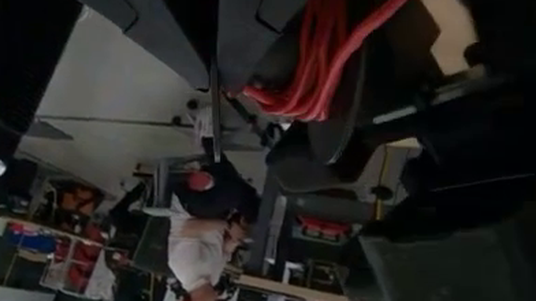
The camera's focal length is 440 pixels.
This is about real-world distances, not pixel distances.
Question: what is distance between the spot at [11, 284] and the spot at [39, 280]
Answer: ~0.31 m

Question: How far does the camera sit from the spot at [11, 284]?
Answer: ~5.22 m

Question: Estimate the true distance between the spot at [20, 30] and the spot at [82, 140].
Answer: ~3.69 m

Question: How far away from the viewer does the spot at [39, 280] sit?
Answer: ~5.38 m

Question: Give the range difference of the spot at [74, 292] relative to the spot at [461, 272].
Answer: ~5.29 m

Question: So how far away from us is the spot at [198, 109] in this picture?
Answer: ~2.97 m

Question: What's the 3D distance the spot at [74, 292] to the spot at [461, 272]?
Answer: ~6.06 m

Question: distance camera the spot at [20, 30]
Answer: ~0.79 m

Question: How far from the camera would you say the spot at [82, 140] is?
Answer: ~4.24 m

